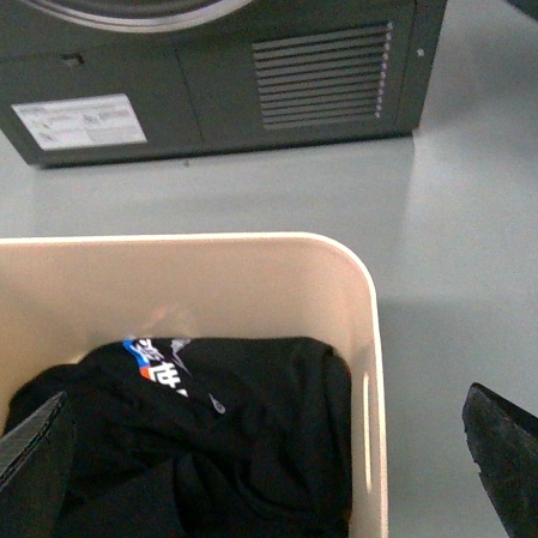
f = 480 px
Before approaching the crumpled black garment seen at (195, 469), how far must I move horizontally and vertically to be lined up? Roughly is fine. Answer in a sentence.
Answer:
Move 3cm to the left and 27cm down to align with the crumpled black garment seen at (195, 469).
fingertips to the crumpled black garment seen at (195, 469), forward component along the gripper's pointing direction only? Roughly is fine. Tell me briefly.
Answer:
21cm along the approach axis.
